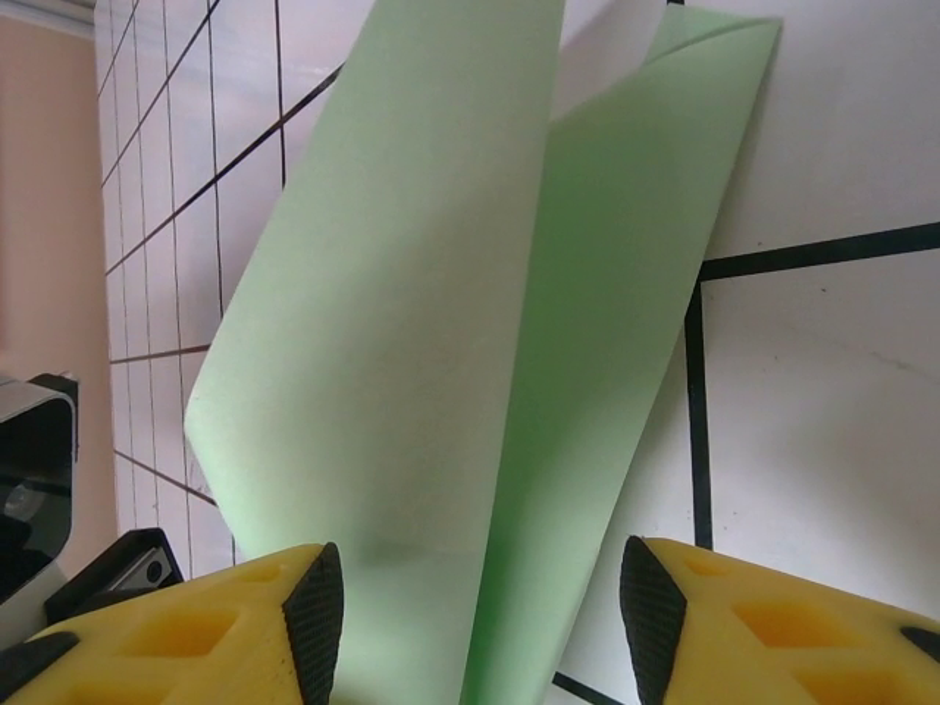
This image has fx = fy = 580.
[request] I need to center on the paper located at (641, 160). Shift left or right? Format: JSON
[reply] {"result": "right"}
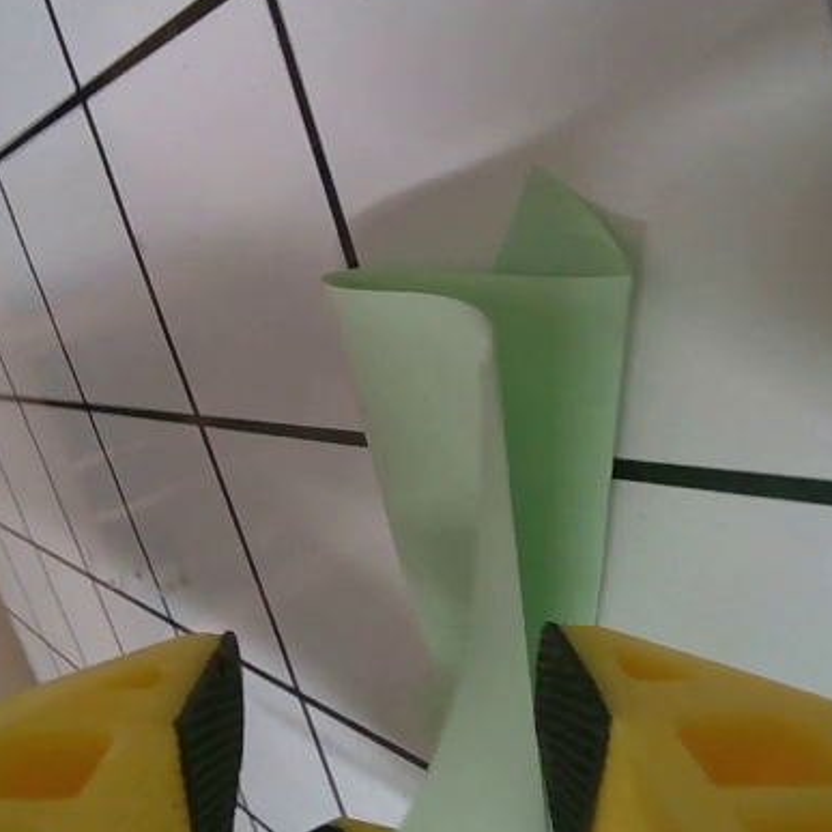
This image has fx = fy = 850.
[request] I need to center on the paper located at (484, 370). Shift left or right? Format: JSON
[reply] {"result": "right"}
